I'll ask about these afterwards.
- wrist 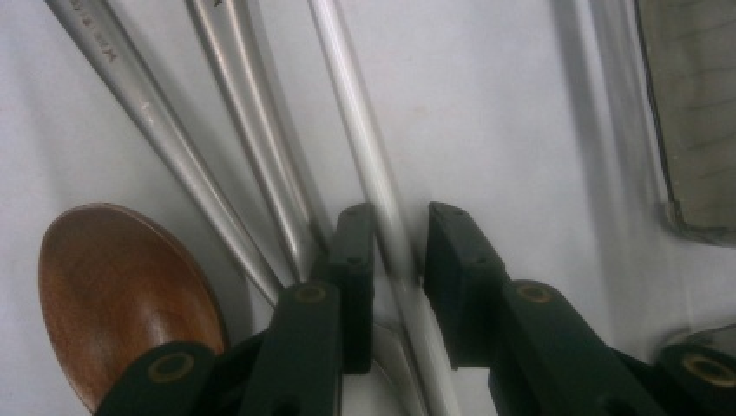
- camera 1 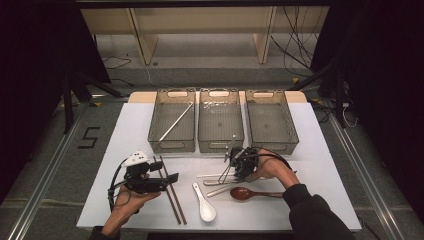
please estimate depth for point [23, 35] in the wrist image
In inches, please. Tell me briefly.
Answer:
Roughly 3.9 in.
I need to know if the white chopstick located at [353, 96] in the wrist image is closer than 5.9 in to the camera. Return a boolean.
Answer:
true
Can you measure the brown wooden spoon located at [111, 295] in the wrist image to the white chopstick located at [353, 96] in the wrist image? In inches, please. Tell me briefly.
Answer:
Straight line: 3.1 in.
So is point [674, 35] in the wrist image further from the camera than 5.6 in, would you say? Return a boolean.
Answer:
false
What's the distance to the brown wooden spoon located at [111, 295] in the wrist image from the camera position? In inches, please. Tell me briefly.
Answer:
Around 3.5 in.
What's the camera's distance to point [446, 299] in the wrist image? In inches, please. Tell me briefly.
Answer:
Estimated at 3.1 in.
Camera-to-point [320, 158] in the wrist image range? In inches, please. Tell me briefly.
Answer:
The depth is 4.2 in.
